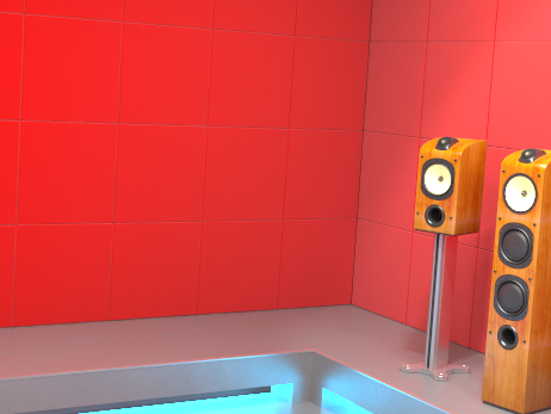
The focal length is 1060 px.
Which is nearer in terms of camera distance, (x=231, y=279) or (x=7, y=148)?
(x=7, y=148)

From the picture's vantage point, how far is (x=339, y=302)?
19.9 feet

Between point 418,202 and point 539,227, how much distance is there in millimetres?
678

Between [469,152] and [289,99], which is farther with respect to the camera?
[289,99]

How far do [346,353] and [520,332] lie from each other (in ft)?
3.38

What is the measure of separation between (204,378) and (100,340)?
0.56 m

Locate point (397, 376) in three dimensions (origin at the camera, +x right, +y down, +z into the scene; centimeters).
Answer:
(53, 74, 469)

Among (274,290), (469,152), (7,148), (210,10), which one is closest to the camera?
(469,152)

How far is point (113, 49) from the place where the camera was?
5148 mm

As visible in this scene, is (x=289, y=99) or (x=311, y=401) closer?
(x=311, y=401)

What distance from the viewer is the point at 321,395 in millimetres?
4977

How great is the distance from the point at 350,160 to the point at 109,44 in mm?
1589

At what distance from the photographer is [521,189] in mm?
4225

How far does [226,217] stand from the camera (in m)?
5.61

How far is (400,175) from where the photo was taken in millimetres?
5721

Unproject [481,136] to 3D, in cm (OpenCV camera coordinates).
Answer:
(100, -34, 518)

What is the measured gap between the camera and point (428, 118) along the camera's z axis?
5.51 m

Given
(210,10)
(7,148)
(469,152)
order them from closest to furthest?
(469,152) < (7,148) < (210,10)

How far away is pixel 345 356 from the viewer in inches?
196

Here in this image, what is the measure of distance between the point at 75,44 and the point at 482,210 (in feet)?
6.97

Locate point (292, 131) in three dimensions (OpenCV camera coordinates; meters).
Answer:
(0.09, -0.41, 5.75)

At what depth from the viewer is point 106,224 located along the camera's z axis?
17.2 feet

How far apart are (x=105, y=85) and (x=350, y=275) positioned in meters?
1.85
